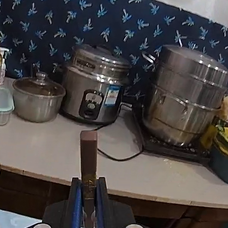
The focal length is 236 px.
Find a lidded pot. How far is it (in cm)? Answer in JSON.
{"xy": [38, 98], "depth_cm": 75.3}
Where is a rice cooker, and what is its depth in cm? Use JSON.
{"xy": [96, 85], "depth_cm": 79.1}
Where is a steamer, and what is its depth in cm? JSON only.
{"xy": [187, 96], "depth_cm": 70.7}
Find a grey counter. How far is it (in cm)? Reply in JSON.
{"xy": [50, 150], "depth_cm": 66.8}
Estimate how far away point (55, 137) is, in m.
0.742
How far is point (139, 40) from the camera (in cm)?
98.2
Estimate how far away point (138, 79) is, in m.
1.075
